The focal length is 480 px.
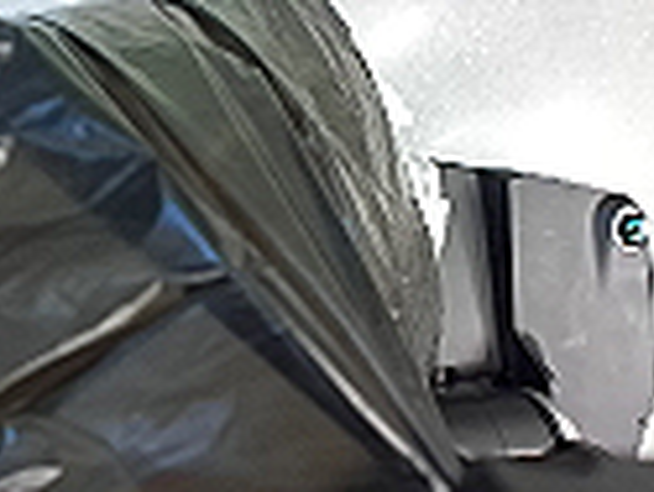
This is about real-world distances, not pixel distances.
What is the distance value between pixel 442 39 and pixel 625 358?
60.4 cm

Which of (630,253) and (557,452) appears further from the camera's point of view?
(630,253)

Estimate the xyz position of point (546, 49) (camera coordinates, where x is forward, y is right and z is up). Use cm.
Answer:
(89.8, 41.7, 37.3)

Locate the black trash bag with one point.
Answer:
[159,274]

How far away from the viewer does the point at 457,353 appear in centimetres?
54.4

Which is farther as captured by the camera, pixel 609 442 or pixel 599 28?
pixel 599 28

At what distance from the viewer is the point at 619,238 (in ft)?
1.930

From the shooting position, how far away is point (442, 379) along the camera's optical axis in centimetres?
52.4

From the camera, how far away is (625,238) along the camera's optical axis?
58.8 cm

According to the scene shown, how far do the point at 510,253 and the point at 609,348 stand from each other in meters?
0.177

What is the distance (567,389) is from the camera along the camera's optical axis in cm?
54.5

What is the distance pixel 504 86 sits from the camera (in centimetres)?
88.6

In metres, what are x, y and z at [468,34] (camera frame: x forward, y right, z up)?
(0.864, 0.258, 0.387)

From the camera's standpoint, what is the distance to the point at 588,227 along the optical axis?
58.3 cm

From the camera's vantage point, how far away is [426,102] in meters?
0.870

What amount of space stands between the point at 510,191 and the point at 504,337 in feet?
0.560

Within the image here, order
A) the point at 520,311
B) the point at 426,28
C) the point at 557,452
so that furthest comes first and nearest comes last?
the point at 426,28 > the point at 520,311 > the point at 557,452

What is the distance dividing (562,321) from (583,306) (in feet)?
0.124
